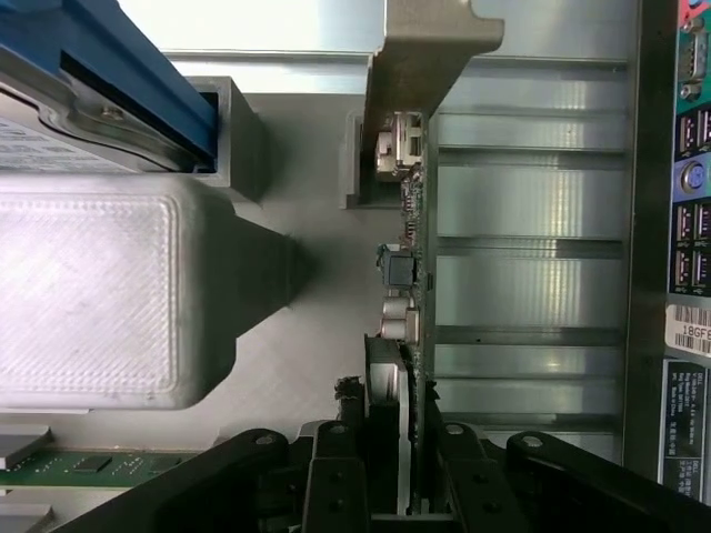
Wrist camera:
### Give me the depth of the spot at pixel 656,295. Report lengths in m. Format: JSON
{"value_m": 0.178}

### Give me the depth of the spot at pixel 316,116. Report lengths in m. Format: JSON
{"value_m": 0.188}

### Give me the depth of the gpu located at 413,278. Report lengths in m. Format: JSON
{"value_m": 0.120}

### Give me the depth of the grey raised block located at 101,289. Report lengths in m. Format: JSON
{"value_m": 0.049}

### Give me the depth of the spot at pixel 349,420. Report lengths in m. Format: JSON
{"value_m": 0.115}

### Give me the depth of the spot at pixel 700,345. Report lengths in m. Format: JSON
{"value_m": 0.161}

